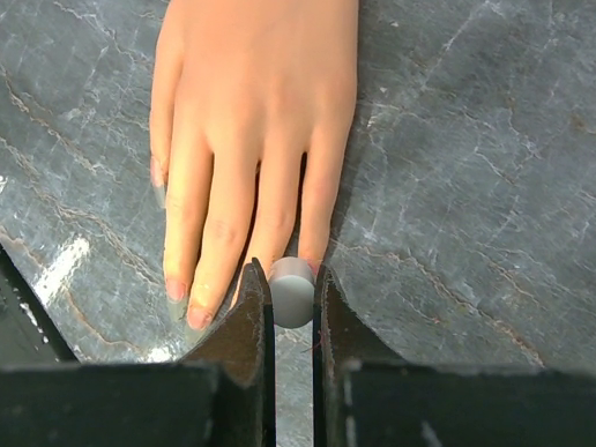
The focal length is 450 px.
the surface at 536,123 z distance from camera ... 16 centimetres
greater camera distance (the small grey-white cap seen at 291,291, the nails seen at 199,315) ... the nails
the surface at 552,355 depth (from camera) ... 16 centimetres
viewer distance to the surface at 61,45 ... 23 centimetres
